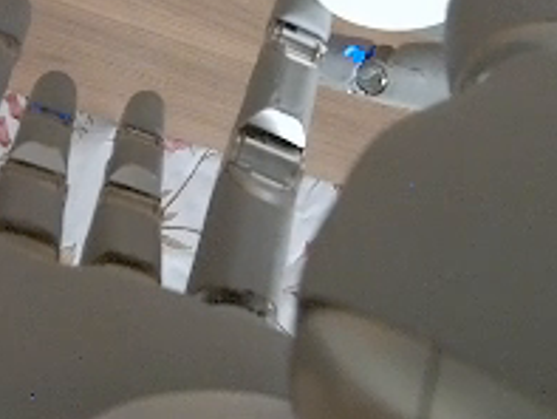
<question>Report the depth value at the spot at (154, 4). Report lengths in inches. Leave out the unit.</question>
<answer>14.8</answer>
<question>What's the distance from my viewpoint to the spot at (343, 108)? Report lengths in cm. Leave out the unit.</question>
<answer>48.6</answer>
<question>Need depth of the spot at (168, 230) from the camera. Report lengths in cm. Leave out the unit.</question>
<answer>56.6</answer>
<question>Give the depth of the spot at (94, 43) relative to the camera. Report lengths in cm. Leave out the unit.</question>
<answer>42.5</answer>
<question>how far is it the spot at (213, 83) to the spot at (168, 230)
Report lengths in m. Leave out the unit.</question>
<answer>0.153</answer>
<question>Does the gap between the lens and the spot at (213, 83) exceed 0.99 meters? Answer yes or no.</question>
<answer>No</answer>
